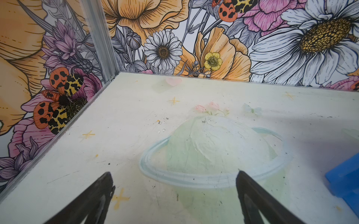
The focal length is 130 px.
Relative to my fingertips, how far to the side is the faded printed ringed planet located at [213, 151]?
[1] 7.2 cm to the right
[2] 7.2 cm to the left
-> 1
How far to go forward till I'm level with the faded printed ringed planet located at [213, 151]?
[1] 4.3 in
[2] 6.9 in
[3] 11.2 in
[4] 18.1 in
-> 1
